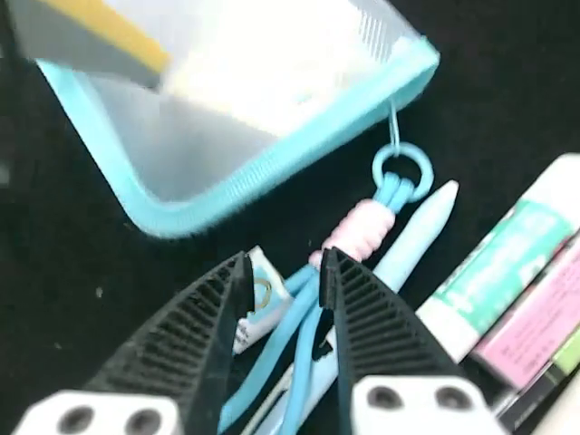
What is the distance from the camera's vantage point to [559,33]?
0.170m

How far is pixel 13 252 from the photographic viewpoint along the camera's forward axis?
0.177m

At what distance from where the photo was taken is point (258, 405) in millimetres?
151

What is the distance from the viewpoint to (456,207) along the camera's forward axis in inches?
6.27

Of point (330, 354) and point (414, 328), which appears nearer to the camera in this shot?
point (414, 328)

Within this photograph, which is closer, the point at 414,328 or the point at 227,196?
the point at 414,328

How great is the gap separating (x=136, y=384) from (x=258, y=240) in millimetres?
87

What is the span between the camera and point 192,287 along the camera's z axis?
0.114 m

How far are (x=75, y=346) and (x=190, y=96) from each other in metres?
0.114

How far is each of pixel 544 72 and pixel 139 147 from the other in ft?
0.565

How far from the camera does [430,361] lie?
8.7cm

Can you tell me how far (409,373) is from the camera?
0.279 ft

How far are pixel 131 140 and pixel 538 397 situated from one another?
0.597 feet

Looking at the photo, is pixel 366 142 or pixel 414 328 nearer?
pixel 414 328

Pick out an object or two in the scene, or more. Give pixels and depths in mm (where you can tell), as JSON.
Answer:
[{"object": "blue pen", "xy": [408, 246], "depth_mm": 147}, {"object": "blue cord", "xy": [305, 341]}]

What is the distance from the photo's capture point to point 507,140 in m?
0.163

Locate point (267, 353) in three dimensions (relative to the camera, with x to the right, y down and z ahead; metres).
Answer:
(-0.006, 0.051, 0.148)

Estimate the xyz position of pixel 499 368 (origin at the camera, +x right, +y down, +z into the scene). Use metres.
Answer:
(0.068, 0.049, 0.130)
